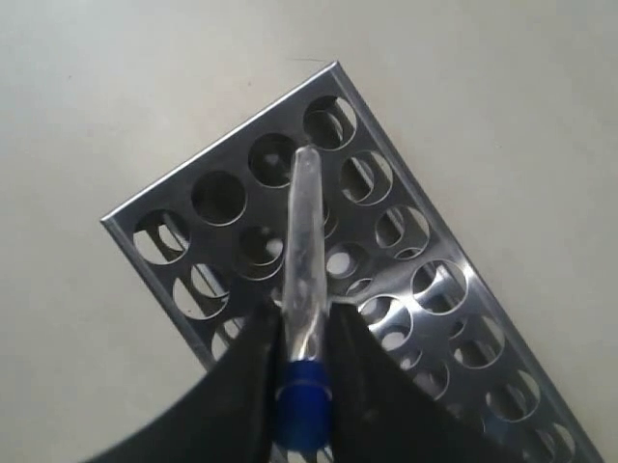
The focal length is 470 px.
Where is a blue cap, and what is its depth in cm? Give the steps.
Position in the image: (303, 399)
Edges: (277, 406), (330, 406)
Size in the image = 330 - 277 = 53 px
Real size ≈ 1.1 cm
Distance from the camera = focal length * real size / size in the image = 470 * 1.1 / 53 = 9.8 cm
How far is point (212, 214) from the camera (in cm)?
18.6
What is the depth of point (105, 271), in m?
0.267
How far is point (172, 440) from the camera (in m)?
0.063
